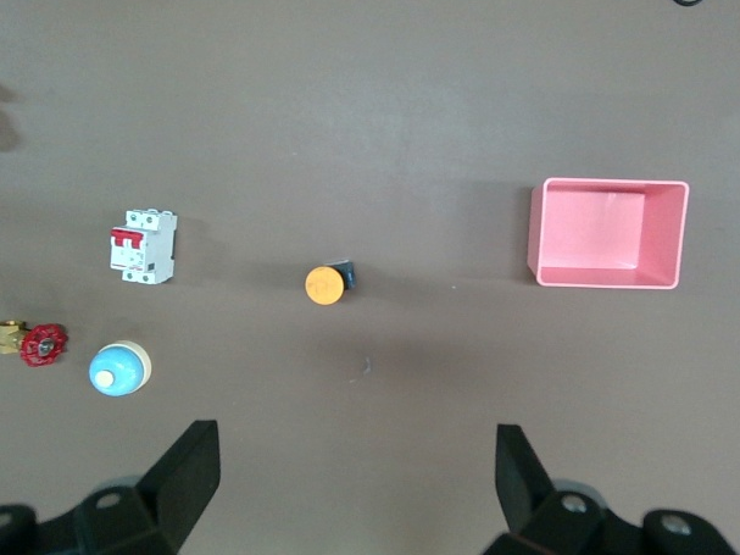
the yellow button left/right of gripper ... left
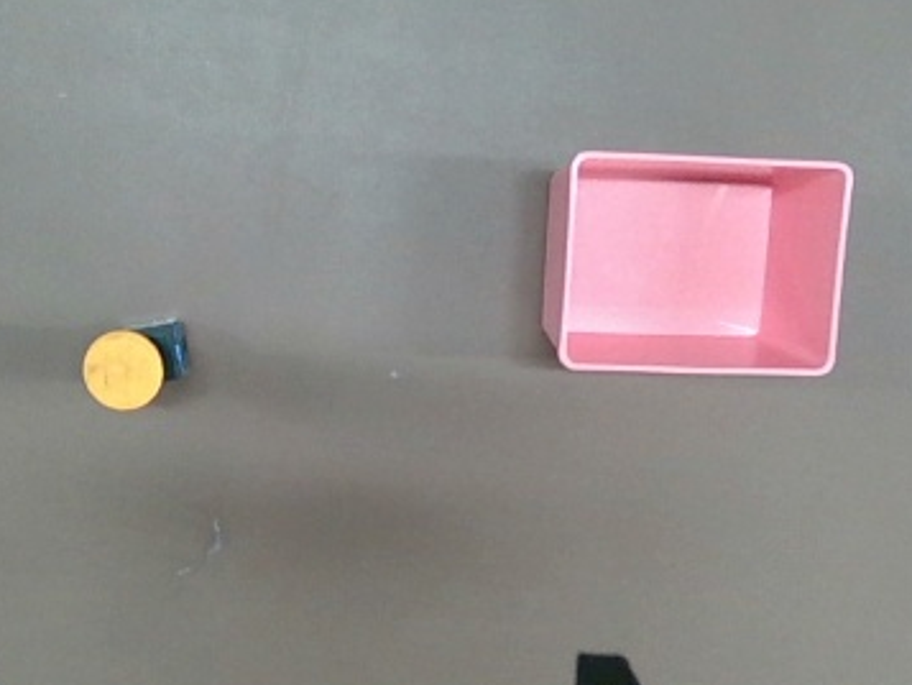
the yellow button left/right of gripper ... left
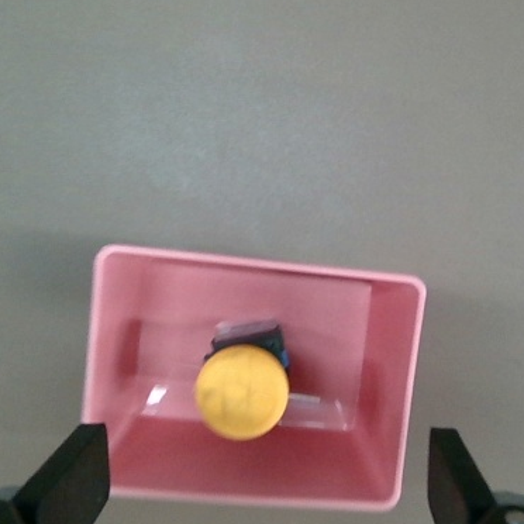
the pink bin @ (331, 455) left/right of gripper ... right
